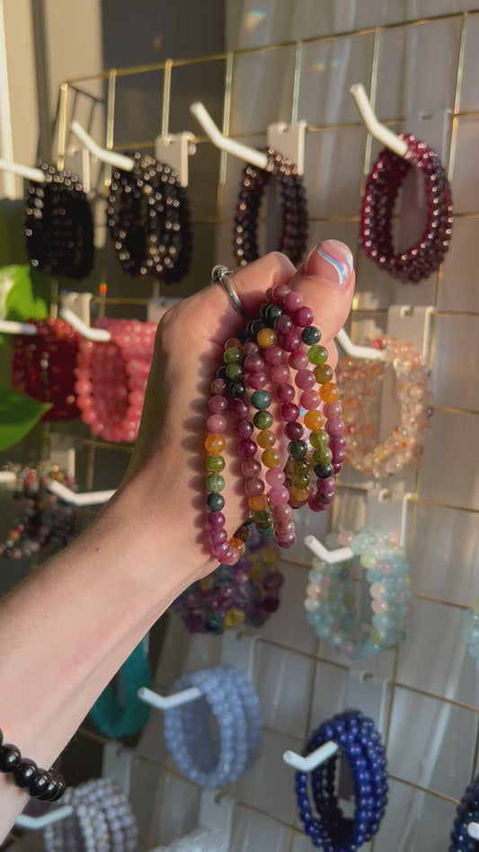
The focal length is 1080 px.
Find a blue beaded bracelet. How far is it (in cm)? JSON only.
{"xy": [229, 726], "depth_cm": 59.4}
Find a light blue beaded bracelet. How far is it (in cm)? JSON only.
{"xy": [343, 599], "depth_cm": 57.2}
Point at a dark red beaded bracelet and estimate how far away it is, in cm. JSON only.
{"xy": [385, 209], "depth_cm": 54.8}
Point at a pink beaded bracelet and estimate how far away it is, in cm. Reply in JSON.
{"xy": [115, 378], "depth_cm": 60.0}
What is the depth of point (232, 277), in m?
0.40
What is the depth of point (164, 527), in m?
0.39
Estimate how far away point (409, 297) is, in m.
0.56
